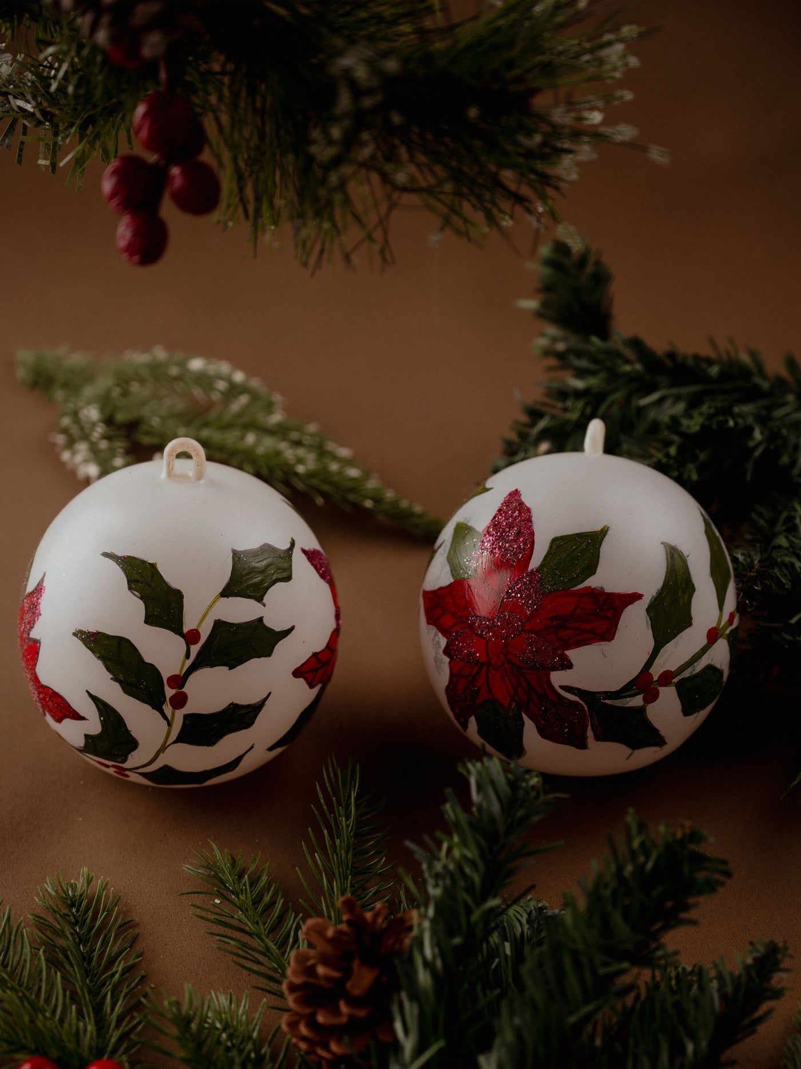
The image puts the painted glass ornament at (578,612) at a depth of 33.4 cm.
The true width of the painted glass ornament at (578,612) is 7.7 cm.
